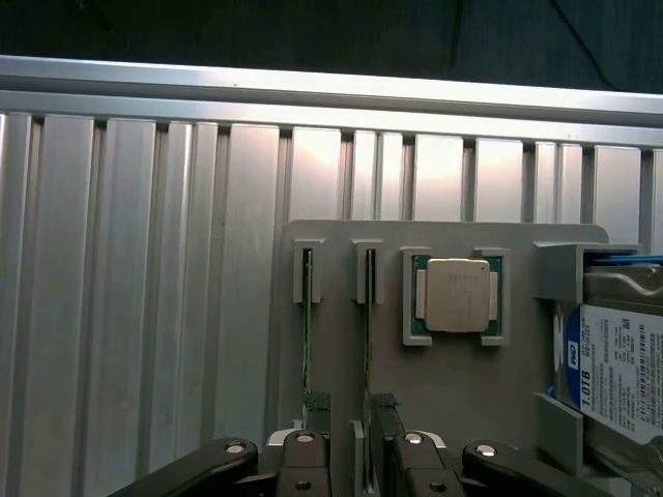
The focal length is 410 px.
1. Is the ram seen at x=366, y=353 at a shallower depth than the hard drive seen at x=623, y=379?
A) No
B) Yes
A) No
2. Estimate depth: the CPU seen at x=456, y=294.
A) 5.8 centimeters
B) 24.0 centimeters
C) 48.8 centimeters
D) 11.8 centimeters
B) 24.0 centimeters
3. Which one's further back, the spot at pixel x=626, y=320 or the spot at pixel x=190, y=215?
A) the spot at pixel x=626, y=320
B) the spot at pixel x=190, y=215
B) the spot at pixel x=190, y=215
